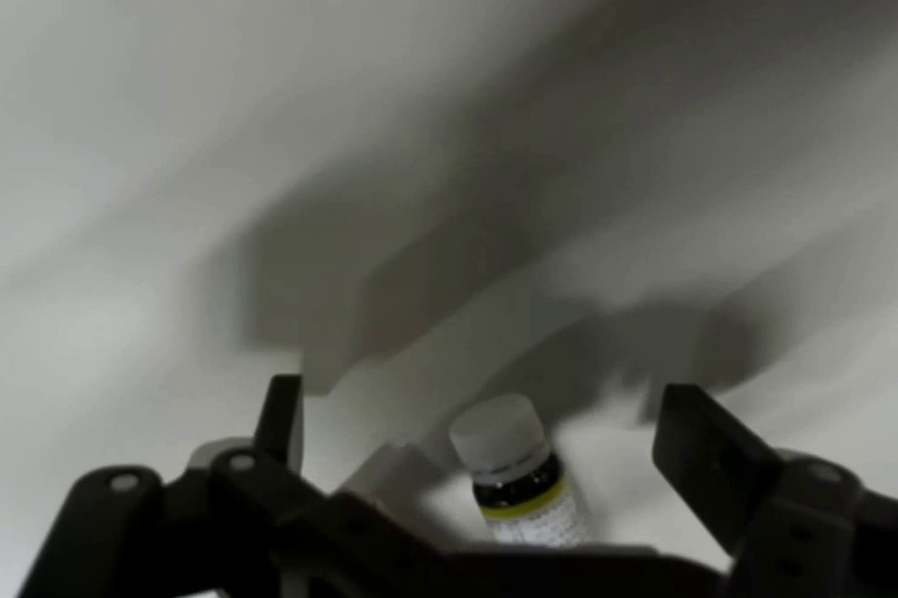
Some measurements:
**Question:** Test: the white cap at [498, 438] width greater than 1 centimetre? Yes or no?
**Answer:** Yes

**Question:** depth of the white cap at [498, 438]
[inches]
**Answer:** 6.2 inches

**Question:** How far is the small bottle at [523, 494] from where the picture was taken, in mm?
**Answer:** 155 millimetres

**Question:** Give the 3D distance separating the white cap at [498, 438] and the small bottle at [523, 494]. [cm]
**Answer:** 1.4 centimetres

